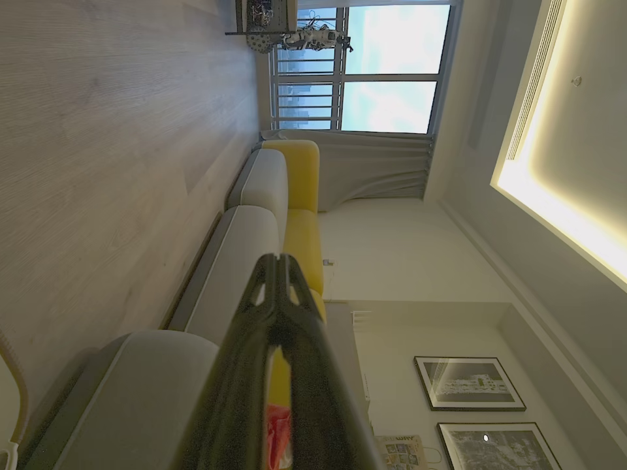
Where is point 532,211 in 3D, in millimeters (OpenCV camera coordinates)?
(1848, -198, 2819)

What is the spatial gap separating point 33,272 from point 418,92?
4.09m

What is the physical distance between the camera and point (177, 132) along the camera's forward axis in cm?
123.3

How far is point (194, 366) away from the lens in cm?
64.3

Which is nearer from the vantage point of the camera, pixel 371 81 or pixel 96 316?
pixel 96 316

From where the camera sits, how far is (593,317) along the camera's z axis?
2.31 metres

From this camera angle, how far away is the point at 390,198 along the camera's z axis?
13.732ft

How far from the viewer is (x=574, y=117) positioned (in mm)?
2706

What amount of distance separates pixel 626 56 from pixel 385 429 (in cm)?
305.0

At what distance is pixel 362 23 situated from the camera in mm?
3406

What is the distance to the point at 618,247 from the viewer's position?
2314mm

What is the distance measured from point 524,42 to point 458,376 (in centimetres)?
306.4

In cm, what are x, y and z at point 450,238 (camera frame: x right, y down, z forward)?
(143.2, 3.6, 349.4)

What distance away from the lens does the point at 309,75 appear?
142.77 inches

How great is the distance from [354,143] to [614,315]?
2.71m

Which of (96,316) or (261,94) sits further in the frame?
(261,94)

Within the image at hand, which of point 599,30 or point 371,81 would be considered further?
point 371,81

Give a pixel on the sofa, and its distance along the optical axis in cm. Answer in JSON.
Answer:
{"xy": [255, 228], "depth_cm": 166.9}
